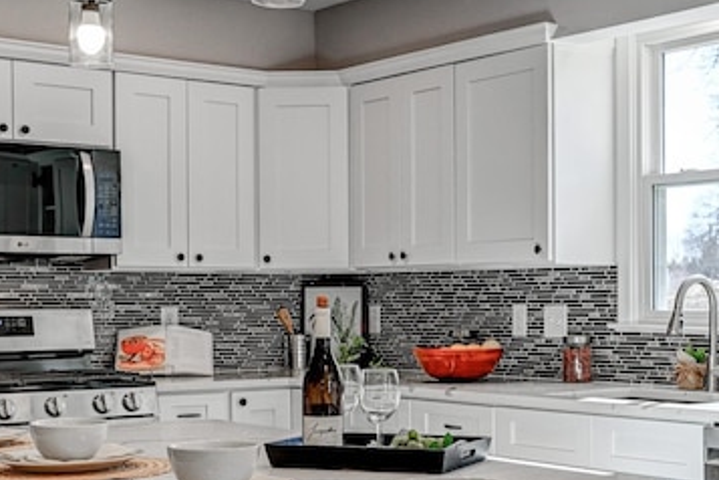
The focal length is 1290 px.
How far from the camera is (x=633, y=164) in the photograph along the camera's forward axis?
4.86 meters

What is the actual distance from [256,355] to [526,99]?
1.97m

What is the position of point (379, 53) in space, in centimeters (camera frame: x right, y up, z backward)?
(9, 84, -585)

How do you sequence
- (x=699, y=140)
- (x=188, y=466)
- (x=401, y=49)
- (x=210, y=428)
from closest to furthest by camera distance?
1. (x=188, y=466)
2. (x=210, y=428)
3. (x=699, y=140)
4. (x=401, y=49)

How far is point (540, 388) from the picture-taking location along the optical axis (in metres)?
4.69

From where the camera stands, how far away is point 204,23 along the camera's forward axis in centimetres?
592

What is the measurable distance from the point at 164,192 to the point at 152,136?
0.24 metres

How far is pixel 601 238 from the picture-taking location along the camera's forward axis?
4.87 meters

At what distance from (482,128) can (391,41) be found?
3.06ft

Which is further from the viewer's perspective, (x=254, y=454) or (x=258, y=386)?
(x=258, y=386)

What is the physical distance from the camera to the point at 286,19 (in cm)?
621

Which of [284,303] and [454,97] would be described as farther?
[284,303]

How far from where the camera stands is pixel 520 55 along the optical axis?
16.0 feet

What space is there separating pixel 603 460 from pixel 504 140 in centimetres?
141

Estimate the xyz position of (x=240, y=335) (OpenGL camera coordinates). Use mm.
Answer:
(-548, -444, -6031)

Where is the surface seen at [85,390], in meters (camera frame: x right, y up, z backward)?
(-1.01, -0.56, -4.87)

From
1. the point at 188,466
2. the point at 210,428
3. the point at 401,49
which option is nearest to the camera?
the point at 188,466

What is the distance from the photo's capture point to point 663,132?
4.81 metres

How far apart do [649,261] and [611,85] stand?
0.69 metres

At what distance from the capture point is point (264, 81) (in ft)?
19.0

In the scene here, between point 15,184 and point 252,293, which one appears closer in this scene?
point 15,184

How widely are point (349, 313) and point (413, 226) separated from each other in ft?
2.65

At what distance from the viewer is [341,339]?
18.9ft
